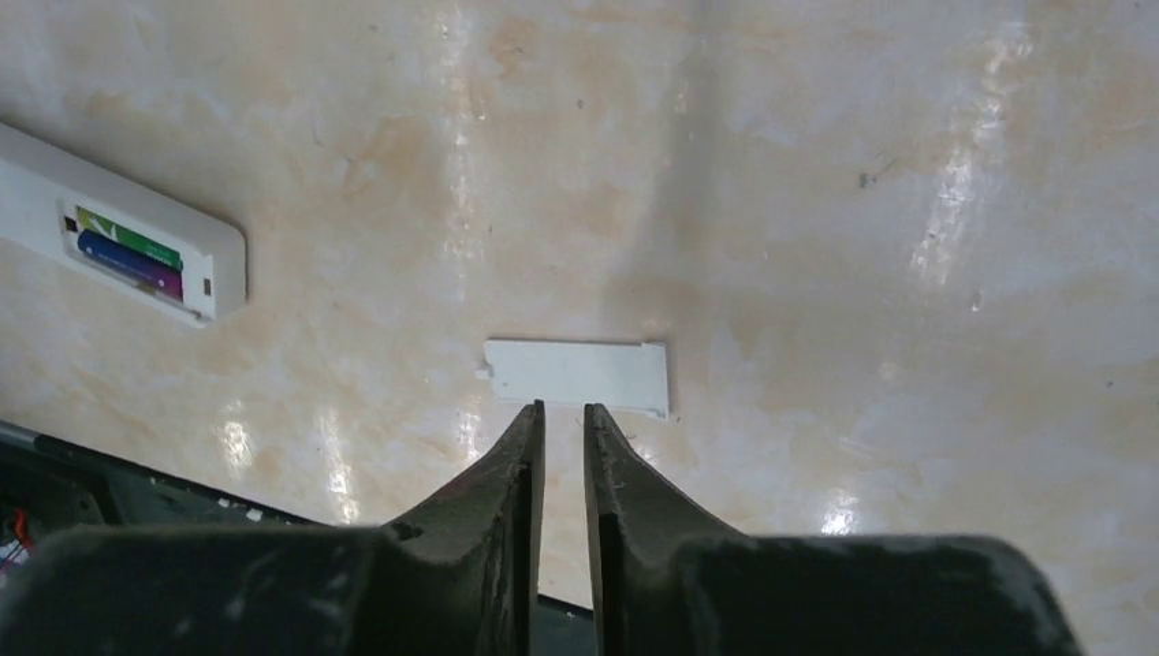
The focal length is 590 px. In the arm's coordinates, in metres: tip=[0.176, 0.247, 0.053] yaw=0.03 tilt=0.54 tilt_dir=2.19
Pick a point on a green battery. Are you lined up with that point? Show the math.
Green battery: pixel (90, 219)
Going straight down, the gripper lands at: (609, 344)
Gap right in the image ≈ -0.180 m
Gap up in the image ≈ 0.029 m
Image right, in the arm's axes = (cos(yaw), sin(yaw)) = (cos(0.03), sin(0.03)) = (1.000, 0.030)
Image up, in the arm's axes = (-sin(yaw), cos(yaw)) = (-0.030, 1.000)
Move = gap right × image right + gap up × image up = -0.180 × (1.000, 0.030) + 0.029 × (-0.030, 1.000) = (-0.181, 0.024) m
Goal = tip + move = (0.176, 0.247) + (-0.181, 0.024) = (-0.005, 0.271) m
Length of the move = √((-0.181)² + 0.024²) = 0.183 m
Lined up (within 0.02 m)? 0.183 ≥ 0.02, so no
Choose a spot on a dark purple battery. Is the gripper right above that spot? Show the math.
Dark purple battery: pixel (134, 265)
Going straight down, the gripper lands at: (609, 344)
Gap right in the image ≈ -0.168 m
Gap up in the image ≈ 0.014 m
Image right, in the arm's axes = (cos(yaw), sin(yaw)) = (cos(0.03), sin(0.03)) = (1.000, 0.030)
Image up, in the arm's axes = (-sin(yaw), cos(yaw)) = (-0.030, 1.000)
Move = gap right × image right + gap up × image up = -0.168 × (1.000, 0.030) + 0.014 × (-0.030, 1.000) = (-0.168, 0.009) m
Goal = tip + move = (0.176, 0.247) + (-0.168, 0.009) = (0.008, 0.256) m
Length of the move = √((-0.168)² + 0.009²) = 0.168 m
Lined up (within 0.02 m)? 0.168 ≥ 0.02, so no
